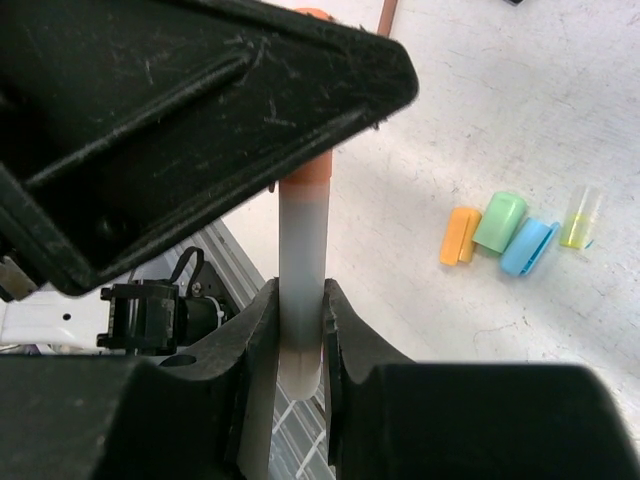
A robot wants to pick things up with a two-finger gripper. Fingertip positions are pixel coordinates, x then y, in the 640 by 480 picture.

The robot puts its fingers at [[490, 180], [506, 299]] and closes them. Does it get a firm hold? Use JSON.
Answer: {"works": true}

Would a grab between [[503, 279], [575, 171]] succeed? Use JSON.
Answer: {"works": true}

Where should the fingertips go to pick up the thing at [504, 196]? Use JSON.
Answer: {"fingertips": [[514, 293], [515, 179]]}

